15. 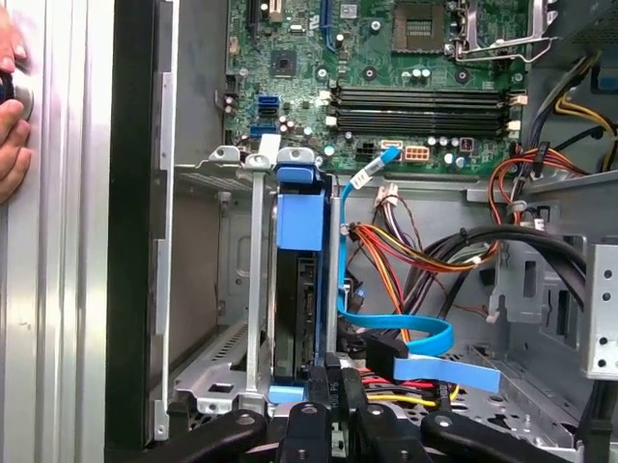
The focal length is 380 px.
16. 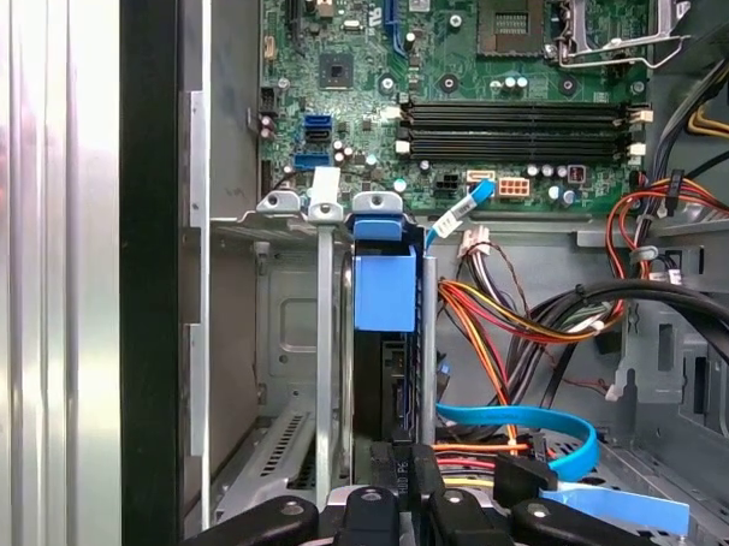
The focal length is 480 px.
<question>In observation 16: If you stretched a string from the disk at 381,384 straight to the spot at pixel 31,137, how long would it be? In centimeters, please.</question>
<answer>31.6cm</answer>
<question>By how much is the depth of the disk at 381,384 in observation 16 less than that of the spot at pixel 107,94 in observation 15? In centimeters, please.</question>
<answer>17.8cm</answer>
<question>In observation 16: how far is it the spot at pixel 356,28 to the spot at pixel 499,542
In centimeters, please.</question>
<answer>30.1cm</answer>
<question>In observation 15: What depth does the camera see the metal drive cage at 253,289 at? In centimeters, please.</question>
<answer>18.8cm</answer>
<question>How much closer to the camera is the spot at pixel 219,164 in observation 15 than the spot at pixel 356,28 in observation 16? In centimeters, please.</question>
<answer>11.0cm</answer>
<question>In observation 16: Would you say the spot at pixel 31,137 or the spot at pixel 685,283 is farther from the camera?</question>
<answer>The spot at pixel 31,137</answer>
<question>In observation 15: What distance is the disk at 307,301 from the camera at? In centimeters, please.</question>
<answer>18.7cm</answer>
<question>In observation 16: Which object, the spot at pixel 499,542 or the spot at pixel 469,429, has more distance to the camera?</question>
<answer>The spot at pixel 469,429</answer>
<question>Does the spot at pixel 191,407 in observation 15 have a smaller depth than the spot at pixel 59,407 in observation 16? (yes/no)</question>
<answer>Yes</answer>
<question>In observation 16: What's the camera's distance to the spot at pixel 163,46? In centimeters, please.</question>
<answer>15.0cm</answer>
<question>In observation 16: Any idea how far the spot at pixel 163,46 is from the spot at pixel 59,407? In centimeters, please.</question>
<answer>29.0cm</answer>
